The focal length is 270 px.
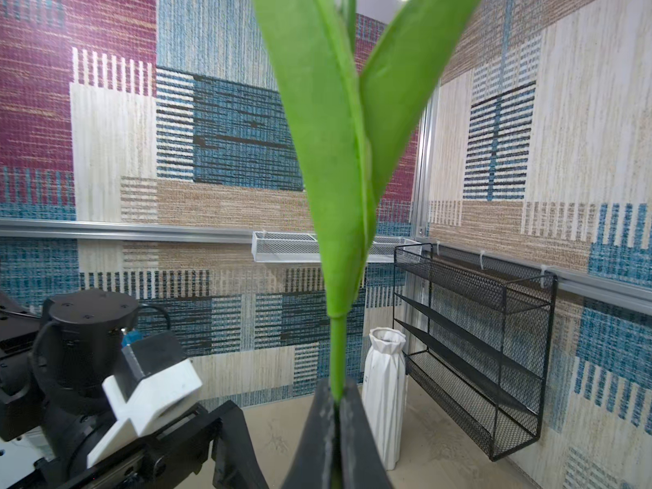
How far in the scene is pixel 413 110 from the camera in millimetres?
67

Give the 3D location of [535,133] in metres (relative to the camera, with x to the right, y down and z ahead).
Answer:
(0.406, -0.202, 0.515)

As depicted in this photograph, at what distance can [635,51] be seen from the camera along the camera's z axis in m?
0.379

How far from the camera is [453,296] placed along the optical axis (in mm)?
723

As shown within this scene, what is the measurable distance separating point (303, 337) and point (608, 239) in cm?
67.3

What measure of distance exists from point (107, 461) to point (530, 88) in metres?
0.768

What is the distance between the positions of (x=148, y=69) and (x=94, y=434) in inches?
24.26

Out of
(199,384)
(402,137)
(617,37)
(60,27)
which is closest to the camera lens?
(402,137)

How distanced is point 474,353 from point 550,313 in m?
0.243

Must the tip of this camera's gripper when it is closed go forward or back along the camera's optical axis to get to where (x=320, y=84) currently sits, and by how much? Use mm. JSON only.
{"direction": "back", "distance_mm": 31}

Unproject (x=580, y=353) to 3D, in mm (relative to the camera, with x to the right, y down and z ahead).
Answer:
(444, 178, 463)

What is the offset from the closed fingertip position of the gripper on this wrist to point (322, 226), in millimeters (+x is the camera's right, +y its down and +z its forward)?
(-3, -54, -20)

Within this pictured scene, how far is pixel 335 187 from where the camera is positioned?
0.230 ft

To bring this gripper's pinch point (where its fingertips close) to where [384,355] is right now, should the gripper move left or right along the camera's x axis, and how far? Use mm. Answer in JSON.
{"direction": "right", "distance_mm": 107}

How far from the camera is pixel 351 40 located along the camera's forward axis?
0.063 meters

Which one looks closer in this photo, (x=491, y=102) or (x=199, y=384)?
(x=199, y=384)

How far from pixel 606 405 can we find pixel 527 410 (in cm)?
11.8

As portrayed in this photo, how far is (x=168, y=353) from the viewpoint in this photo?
7.19 inches

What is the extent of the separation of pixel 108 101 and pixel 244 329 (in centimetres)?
54.6

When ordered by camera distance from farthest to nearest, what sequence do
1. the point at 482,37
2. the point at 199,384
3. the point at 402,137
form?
1. the point at 482,37
2. the point at 199,384
3. the point at 402,137

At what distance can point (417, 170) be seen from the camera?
2.685ft

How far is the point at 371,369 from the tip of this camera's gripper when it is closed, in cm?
46.1

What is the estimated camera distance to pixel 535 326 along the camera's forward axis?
521mm

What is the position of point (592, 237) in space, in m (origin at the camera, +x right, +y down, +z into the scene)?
(0.444, -0.011, 0.440)

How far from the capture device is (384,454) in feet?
1.708

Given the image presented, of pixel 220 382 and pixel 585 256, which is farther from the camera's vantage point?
pixel 220 382

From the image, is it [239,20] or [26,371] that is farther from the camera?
[239,20]
